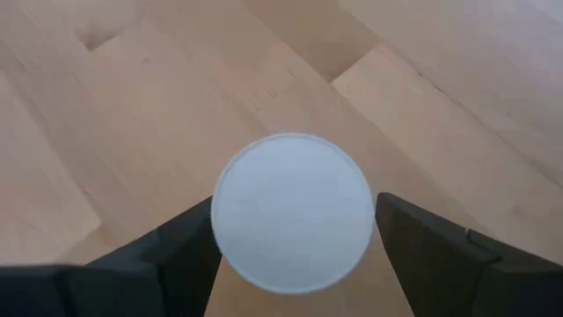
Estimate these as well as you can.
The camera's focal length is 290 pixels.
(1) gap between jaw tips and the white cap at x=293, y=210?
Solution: 3 centimeters.
